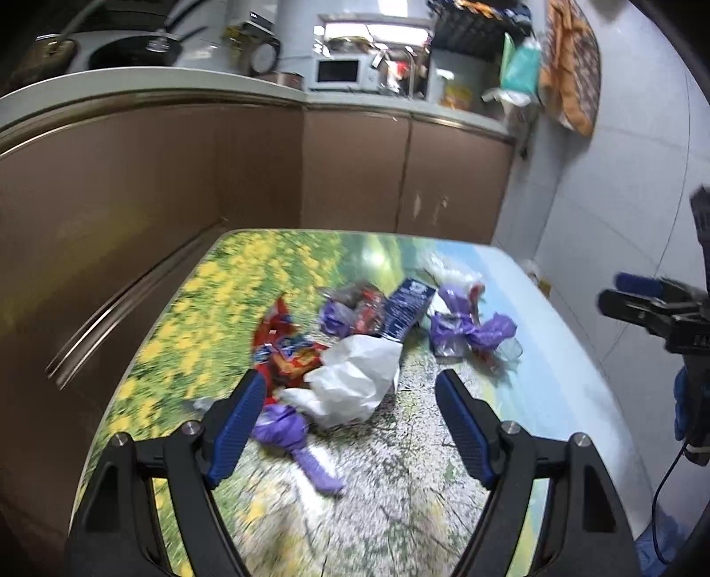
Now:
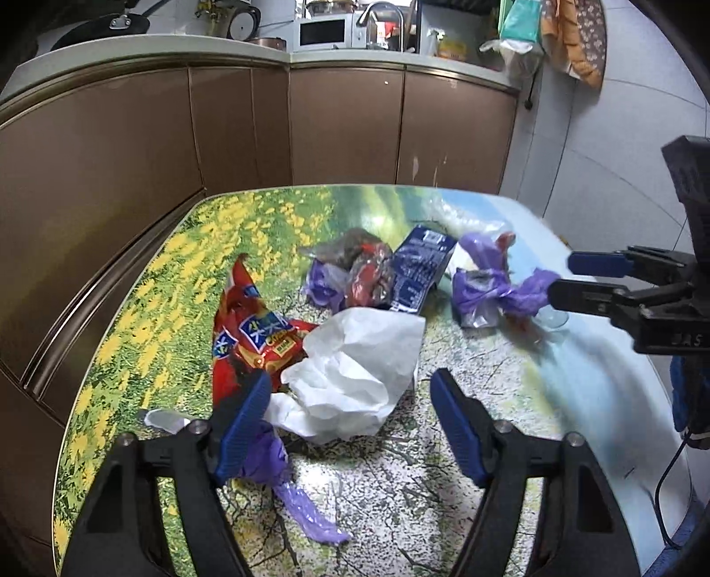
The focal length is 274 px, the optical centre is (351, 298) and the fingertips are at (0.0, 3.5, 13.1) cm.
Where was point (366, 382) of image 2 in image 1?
[362, 380]
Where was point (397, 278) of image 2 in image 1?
[388, 317]
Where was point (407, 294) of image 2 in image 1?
[394, 329]
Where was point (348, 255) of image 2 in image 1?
[354, 298]
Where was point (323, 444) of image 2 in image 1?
[329, 428]
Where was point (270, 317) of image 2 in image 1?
[298, 338]
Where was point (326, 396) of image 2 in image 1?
[337, 387]
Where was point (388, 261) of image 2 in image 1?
[382, 305]
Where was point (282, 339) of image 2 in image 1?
[305, 354]
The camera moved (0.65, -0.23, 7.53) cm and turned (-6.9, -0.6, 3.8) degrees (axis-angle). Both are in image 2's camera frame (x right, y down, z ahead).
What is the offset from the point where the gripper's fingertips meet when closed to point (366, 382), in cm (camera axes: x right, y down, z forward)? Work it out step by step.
In image 1: (362, 380)
Lens distortion: small
Without the rotation = (362, 380) rotated by (6.9, 0.6, -3.8) degrees = (369, 344)
Parallax in y = 344 - 382 = -38 px
Pixels from centre = 344 - 298 = 46 px
Depth = (focal length · move down - pixels from centre · move ahead) / parallax = (274 · (-0.23) - 46 · 7.53) / (-38) = (-63.02 - 346.38) / (-38) = -409.4 / (-38) = 10.8 cm
Right of the camera = (x - centre x) · depth / focal length = (366 - 351) · 10.8 / 274 = 0.6 cm
Down from the camera = (y - centre y) · depth / focal length = (382 - 298) · 10.8 / 274 = 3.3 cm
Offset = (right, down, depth) - fingertips = (0.6, 3.3, 10.8) - (0.0, 3.5, 13.1) = (0.6, -0.2, -2.3) cm
Between the fingers? yes
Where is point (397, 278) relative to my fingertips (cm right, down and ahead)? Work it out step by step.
In image 1: (388, 317)
Lens distortion: small
Without the rotation = (388, 317) rotated by (6.9, 0.6, -3.8) degrees = (391, 281)
Parallax in x = 391 - 397 = -6 px, too small to triangulate
Depth by eye ≈ 18.0 cm
Right of the camera = (x - centre x) · depth / focal length = (397 - 351) · 18.0 / 274 = 3.0 cm
Down from the camera = (y - centre y) · depth / focal length = (278 - 298) · 18.0 / 274 = -1.3 cm
Offset = (right, down, depth) - fingertips = (3.0, -1.3, 18.0) - (0.0, 3.5, 13.1) = (3.0, -4.8, 4.9) cm
Between the fingers? no
